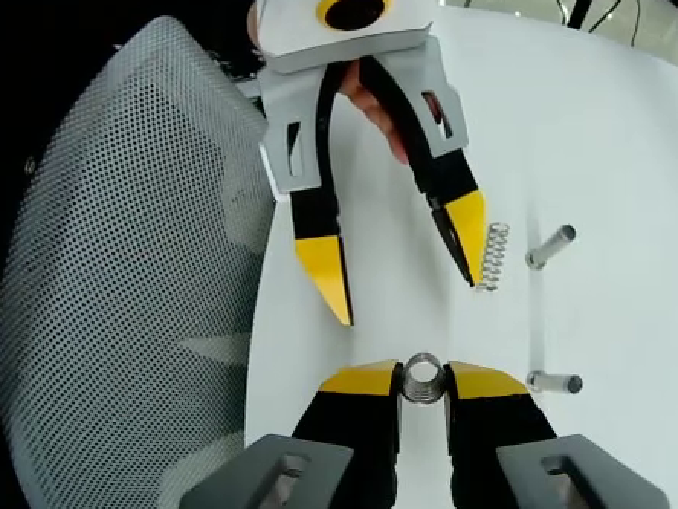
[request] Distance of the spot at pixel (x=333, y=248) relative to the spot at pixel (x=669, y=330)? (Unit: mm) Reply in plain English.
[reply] The direct distance between the spot at pixel (x=669, y=330) and the spot at pixel (x=333, y=248) works out to 304 millimeters.
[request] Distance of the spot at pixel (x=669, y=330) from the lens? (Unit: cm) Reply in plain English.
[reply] The spot at pixel (x=669, y=330) has a depth from the camera of 17.0 centimeters.
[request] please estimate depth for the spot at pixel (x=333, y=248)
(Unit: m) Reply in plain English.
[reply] The depth of the spot at pixel (x=333, y=248) is 0.148 meters.
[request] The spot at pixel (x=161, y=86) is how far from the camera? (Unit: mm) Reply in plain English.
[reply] The spot at pixel (x=161, y=86) is at a depth of 181 millimeters.
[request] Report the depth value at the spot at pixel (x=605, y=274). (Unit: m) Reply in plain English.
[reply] The camera is separated from the spot at pixel (x=605, y=274) by 0.205 meters.
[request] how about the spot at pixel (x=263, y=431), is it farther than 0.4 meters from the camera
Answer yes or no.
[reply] no
